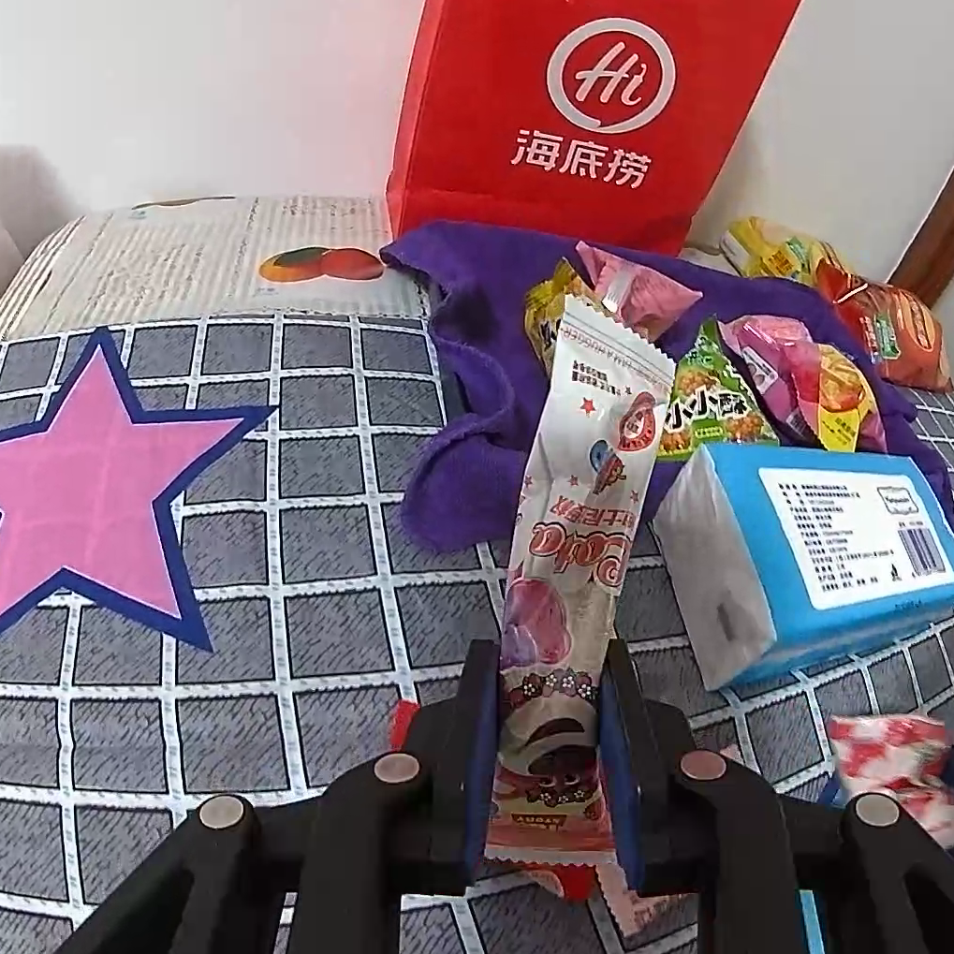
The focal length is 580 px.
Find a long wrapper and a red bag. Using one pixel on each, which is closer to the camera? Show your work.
Long wrapper: pixel (588, 516), depth ≈ 11.1 cm
Red bag: pixel (593, 66), depth ≈ 27.6 cm
Compare the depths: 11.1 < 27.6
Closer to the camera: long wrapper
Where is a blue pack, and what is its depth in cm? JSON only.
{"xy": [836, 543], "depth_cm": 21.5}
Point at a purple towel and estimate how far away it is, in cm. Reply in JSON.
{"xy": [461, 460], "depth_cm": 21.7}
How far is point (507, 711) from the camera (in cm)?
10.6
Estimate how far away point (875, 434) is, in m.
0.326
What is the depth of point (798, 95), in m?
0.424
